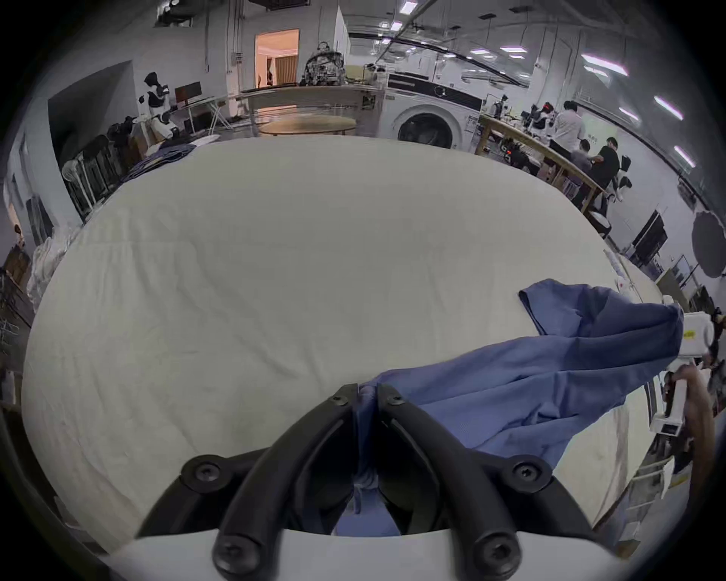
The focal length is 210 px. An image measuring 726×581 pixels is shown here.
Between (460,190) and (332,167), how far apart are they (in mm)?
306

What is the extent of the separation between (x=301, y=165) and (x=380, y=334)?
43.4 cm

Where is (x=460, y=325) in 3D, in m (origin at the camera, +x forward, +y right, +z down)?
(0.233, 0.113, 0.041)

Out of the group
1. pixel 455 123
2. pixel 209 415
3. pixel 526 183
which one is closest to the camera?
pixel 209 415

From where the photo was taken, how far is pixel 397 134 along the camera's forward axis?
3.453 ft

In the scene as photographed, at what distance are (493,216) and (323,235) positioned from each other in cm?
36.7

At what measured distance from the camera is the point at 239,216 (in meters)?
0.30

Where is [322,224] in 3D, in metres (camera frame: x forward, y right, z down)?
(0.305, -0.061, -0.098)

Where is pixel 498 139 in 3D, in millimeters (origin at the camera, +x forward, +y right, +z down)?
(4129, 3681, -4109)

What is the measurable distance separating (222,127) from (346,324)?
16.678 ft

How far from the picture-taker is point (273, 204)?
326mm

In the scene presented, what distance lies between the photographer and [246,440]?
0.474 ft

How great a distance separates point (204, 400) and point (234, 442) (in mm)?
51

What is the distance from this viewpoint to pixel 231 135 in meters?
2.64

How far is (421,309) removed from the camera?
0.24 meters

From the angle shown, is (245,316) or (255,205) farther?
(255,205)

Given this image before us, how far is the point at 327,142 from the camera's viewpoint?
0.57 metres

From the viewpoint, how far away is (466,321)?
23.7cm

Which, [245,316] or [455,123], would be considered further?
[455,123]

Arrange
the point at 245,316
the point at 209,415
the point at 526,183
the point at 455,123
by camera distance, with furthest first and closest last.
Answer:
the point at 455,123 > the point at 526,183 > the point at 245,316 > the point at 209,415

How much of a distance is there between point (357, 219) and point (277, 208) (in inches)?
5.27

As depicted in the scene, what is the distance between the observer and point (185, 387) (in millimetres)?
156

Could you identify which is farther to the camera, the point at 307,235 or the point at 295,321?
the point at 307,235
